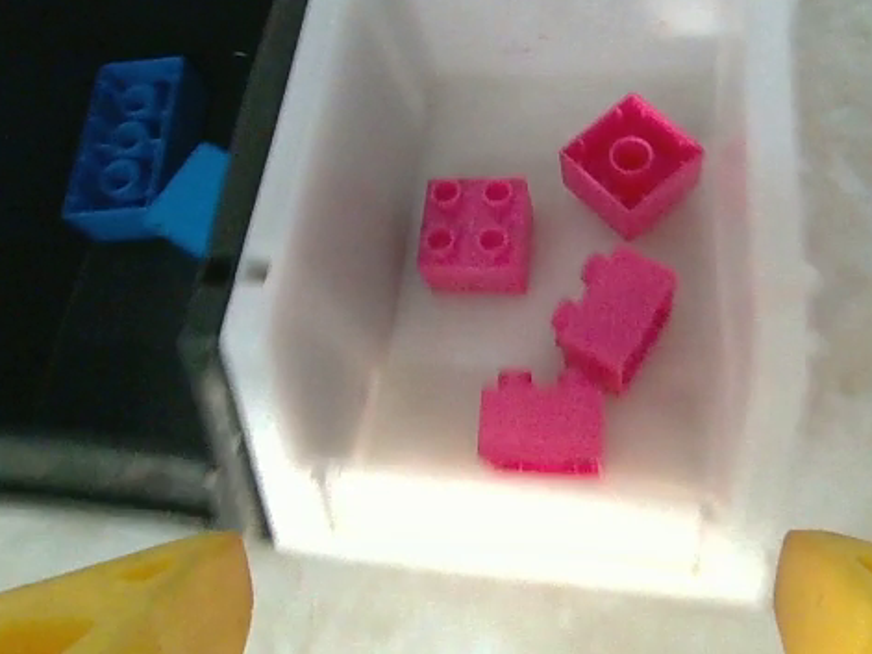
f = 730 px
To crop this photo so the blue lego at pixel (x=145, y=115) is cut out but the magenta pink lego at pixel (x=606, y=332) stays in, which side should be trimmed: left or right?
1) left
2) right
1)

If I poke the right side of the magenta pink lego at pixel (x=606, y=332), as seen in the image, does it move closer to the blue lego at pixel (x=145, y=115)?
1) yes
2) no
1)

After mirroring the image top-to-bottom, which would appear higher, the magenta pink lego at pixel (x=606, y=332) or the blue lego at pixel (x=145, y=115)?
1) the magenta pink lego
2) the blue lego
1)

